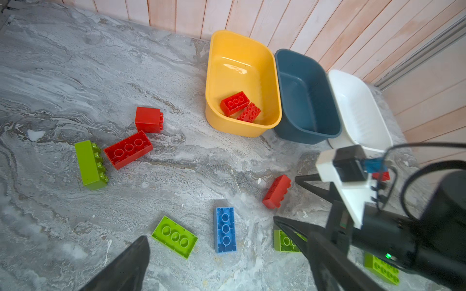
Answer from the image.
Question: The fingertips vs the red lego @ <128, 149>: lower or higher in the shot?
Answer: lower

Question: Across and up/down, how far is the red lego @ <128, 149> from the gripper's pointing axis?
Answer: 6.6 in left, then 1.5 in down

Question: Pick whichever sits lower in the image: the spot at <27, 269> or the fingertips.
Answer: the spot at <27, 269>

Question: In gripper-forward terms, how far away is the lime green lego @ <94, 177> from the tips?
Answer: 5.0 in

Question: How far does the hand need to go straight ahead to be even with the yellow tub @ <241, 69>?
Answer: 17.0 in

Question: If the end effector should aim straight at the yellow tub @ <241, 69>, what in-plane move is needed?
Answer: 1.4 in right, then 2.7 in up

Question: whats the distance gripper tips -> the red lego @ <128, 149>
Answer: 9.9 in

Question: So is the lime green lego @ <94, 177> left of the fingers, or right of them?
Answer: left

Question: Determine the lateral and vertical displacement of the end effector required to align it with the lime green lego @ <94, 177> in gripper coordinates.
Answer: 7.4 in left, then 2.0 in down

